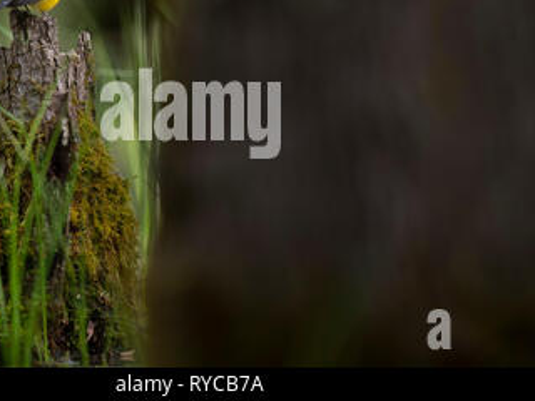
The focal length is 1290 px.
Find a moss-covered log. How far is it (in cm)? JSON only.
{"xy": [42, 214], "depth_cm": 167.9}
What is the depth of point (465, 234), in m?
1.22
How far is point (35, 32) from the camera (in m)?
1.81
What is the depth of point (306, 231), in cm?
122.2
